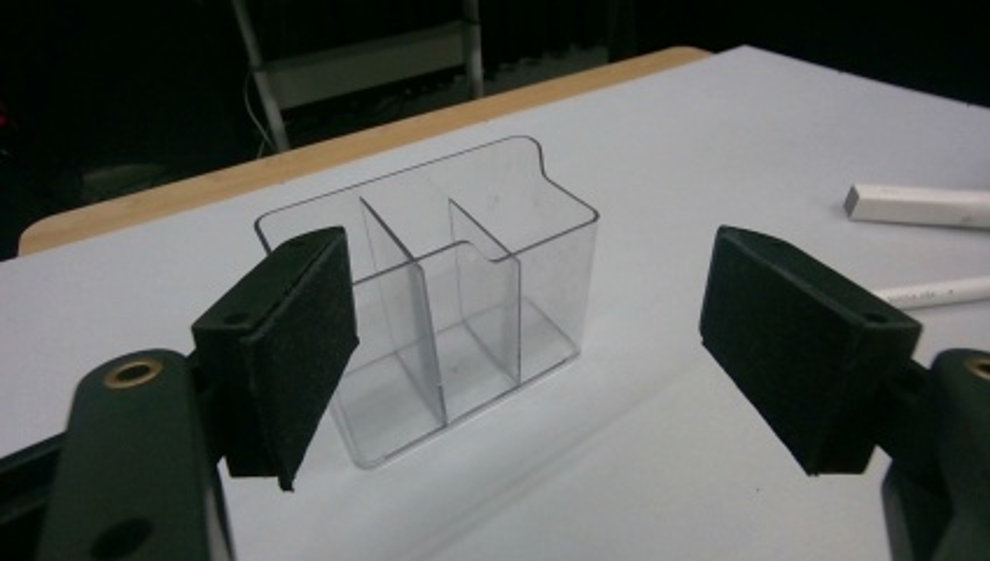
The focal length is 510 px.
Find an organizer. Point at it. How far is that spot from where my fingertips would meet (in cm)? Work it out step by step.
Where the fingertips would meet: pixel (540, 289), depth ≈ 11.2 cm
Organizer: pixel (449, 272), depth ≈ 18.2 cm
Forward = object depth - fingertip depth = 18.2 - 11.2 = 7.0 cm
Right of the fingertips ≈ -2.6 cm
Down from the fingertips ≈ -0.5 cm
Total distance = √(forward² + right² + down²) = √(7.0² + (-2.6)² + (-0.5)²) = 7.5 cm
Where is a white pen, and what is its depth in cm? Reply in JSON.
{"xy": [960, 291], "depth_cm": 28.3}
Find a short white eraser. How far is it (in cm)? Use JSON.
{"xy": [879, 204], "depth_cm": 34.2}
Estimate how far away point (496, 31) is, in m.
2.123
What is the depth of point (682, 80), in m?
0.576
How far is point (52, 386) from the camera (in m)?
0.262
